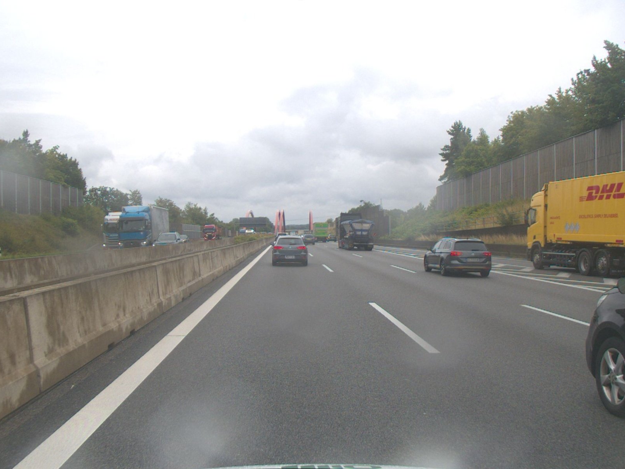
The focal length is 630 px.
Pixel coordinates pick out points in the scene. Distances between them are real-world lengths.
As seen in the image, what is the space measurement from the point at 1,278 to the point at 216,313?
5831 millimetres

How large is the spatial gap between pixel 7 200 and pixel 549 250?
66999 millimetres

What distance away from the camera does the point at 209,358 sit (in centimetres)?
756

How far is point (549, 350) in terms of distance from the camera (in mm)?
8555

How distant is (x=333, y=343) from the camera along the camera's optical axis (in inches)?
350

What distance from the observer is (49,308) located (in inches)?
249

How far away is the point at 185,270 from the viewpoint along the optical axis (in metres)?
15.0

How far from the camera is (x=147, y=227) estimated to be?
54.0 metres

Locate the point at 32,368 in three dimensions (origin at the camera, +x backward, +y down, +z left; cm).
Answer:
(-568, 116, 254)

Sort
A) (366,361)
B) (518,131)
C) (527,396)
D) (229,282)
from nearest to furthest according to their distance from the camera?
(527,396) < (366,361) < (229,282) < (518,131)

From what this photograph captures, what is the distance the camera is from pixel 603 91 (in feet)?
164

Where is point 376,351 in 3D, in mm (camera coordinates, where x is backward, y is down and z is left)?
(-8289, 1463, -837)

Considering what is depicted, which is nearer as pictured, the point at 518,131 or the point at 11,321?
the point at 11,321

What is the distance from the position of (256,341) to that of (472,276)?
604 inches

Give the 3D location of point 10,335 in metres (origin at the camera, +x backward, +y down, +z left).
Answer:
(-5.39, 0.83, 2.60)

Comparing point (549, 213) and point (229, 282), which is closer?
point (229, 282)

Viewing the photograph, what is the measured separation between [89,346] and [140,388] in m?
1.50

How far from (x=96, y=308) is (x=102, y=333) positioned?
312 millimetres

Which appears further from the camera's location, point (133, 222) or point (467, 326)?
point (133, 222)

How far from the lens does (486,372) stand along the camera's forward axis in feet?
23.5

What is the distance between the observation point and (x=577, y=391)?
20.8ft

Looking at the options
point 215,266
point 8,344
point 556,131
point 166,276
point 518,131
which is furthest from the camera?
point 518,131

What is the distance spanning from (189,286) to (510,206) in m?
56.3
